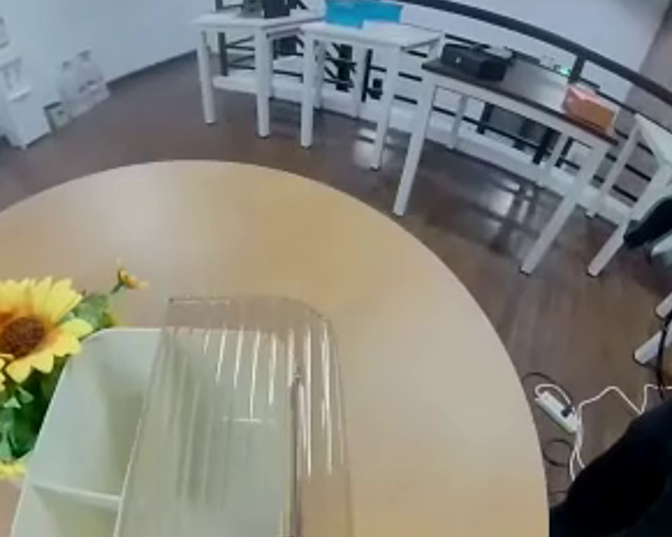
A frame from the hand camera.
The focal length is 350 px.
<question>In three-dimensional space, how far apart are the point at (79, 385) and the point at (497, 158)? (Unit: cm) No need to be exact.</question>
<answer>Roughly 291 cm.</answer>
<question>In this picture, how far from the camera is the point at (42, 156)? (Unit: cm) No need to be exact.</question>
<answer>Roughly 228 cm.</answer>
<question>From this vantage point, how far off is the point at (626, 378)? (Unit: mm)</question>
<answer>Roughly 1323 mm.</answer>
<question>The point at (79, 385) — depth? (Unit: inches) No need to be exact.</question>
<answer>Roughly 7 in.</answer>
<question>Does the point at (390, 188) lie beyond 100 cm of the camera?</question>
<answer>Yep.</answer>
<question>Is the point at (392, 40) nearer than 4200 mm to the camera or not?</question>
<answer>Yep.</answer>
